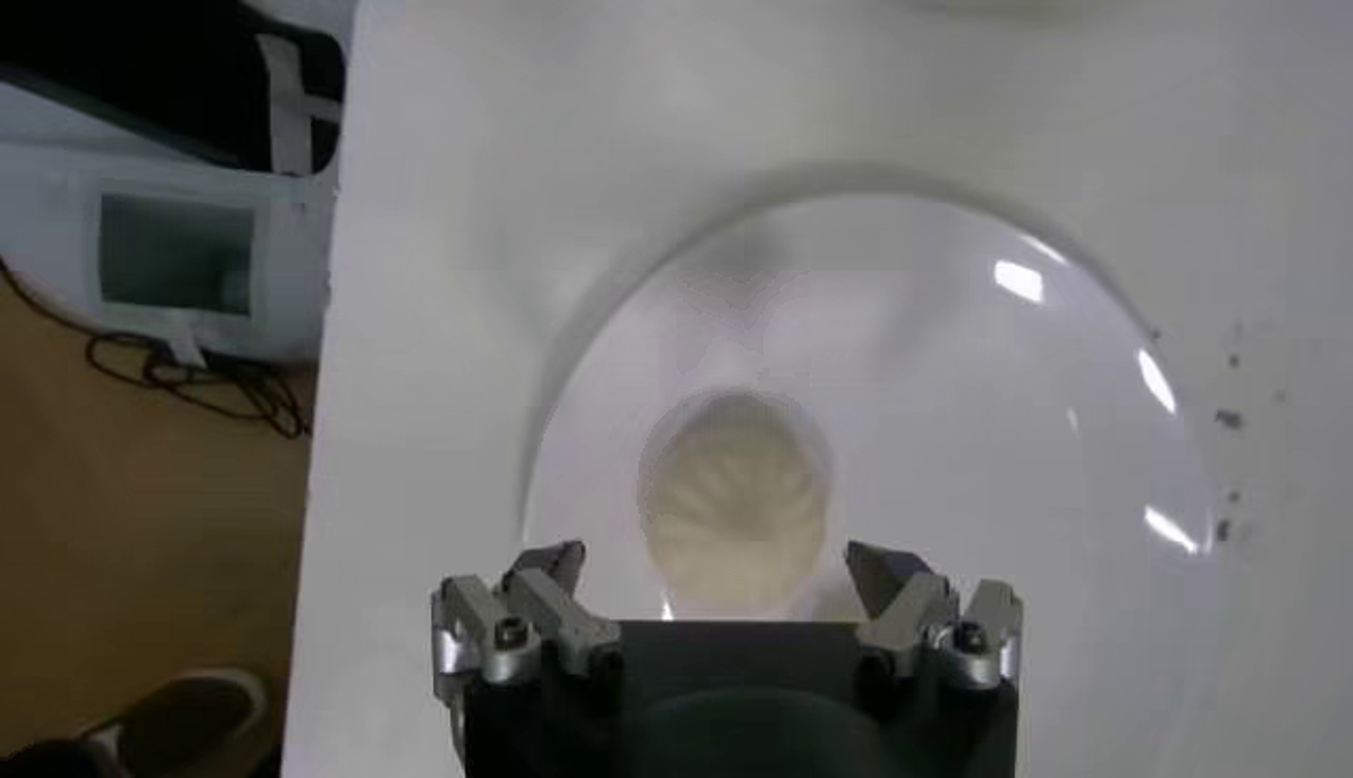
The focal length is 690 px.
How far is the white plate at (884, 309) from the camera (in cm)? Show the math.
Real size ≈ 31.1 cm
Edge pixels: (596, 337), (1214, 574)
Apparent size = √((1214 - 596)² + (574 - 337)²) = 662 px
Distance = focal length · real size / apparent size = 690 · 31.1 / 662 = 32.4 cm
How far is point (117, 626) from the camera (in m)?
0.930
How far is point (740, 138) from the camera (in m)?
0.328
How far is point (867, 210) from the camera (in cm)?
30.9
